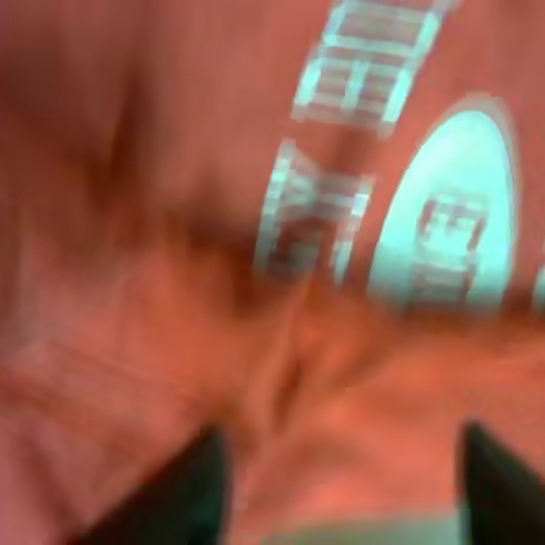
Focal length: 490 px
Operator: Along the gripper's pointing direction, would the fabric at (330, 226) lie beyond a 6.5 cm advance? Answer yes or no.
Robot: Yes
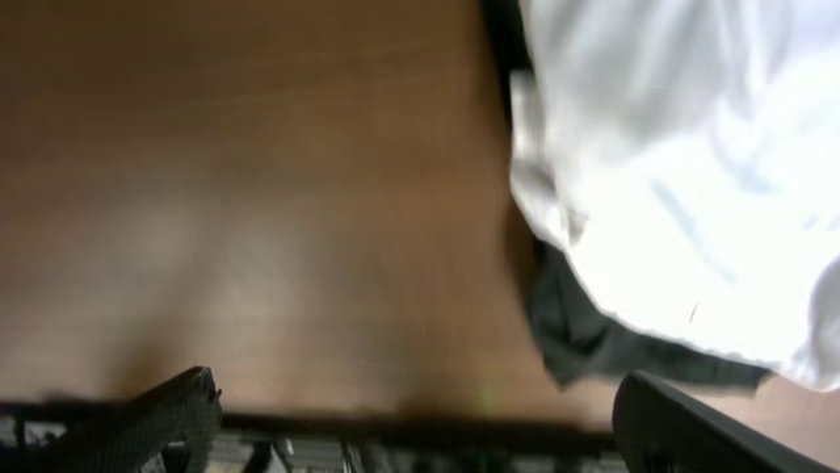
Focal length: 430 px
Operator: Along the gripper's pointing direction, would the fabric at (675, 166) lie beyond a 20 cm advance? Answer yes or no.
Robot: No
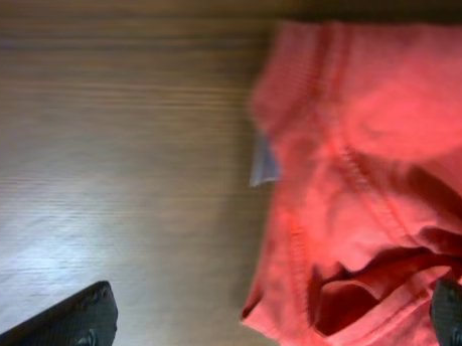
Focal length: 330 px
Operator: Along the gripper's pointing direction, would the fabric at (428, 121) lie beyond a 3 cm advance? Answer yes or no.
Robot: Yes
